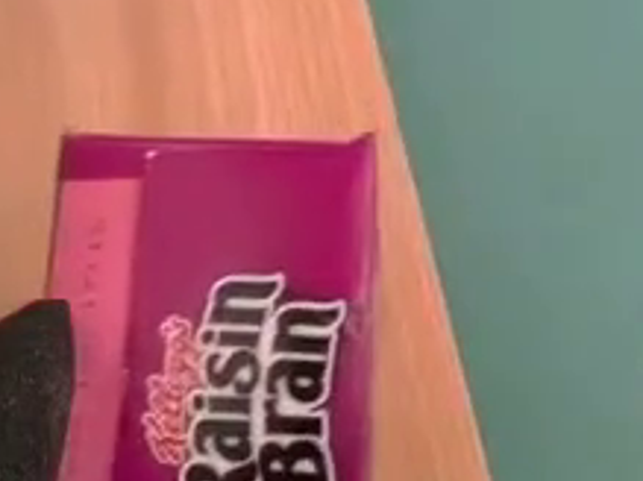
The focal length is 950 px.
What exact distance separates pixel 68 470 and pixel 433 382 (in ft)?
0.468

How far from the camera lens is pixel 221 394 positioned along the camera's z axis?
0.119 meters

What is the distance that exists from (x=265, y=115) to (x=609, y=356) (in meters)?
0.125

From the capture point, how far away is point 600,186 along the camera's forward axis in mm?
305

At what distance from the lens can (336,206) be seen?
0.409 feet

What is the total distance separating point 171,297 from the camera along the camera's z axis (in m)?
0.123

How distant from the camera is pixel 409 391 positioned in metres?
0.248

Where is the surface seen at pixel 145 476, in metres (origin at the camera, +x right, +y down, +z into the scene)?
(-0.021, 0.028, 0.117)

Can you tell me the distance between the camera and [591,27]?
0.317 meters

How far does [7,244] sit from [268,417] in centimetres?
16.2

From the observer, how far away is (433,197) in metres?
0.310

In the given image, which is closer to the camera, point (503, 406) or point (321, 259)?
point (321, 259)

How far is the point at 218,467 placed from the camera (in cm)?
11.7

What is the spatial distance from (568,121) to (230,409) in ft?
0.723

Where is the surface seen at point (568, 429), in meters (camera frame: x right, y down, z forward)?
(0.072, 0.055, 0.289)

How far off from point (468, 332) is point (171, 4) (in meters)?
0.131

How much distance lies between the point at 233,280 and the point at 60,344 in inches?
1.12

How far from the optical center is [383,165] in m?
0.259

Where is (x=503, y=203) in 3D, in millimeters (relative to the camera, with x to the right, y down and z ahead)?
(57, -12, 307)
